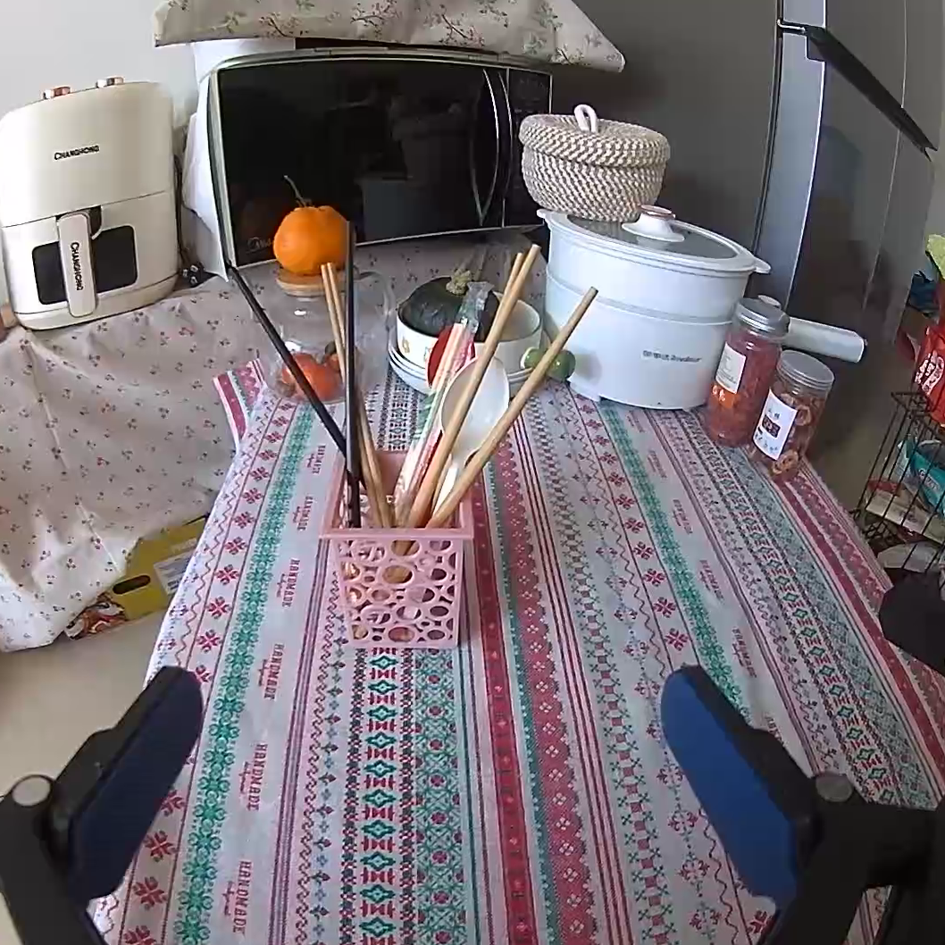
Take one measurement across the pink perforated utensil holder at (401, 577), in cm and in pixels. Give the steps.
Real size ≈ 7.0 cm
Edge pixels: (330, 552), (463, 571)
Size in the image = √((463 − 330)² + (571 − 552)²) = 134 px
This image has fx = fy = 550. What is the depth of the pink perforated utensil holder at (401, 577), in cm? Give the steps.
Depth = focal length × real size / size in the image = 550 × 7.0 / 134 = 28.7 cm
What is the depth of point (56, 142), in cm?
38.1
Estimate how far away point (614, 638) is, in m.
0.34
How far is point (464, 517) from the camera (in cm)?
27.5
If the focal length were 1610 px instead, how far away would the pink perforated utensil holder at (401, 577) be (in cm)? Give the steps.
Depth = focal length × real size / size in the image = 1610 × 7.0 / 134 = 84.1 cm
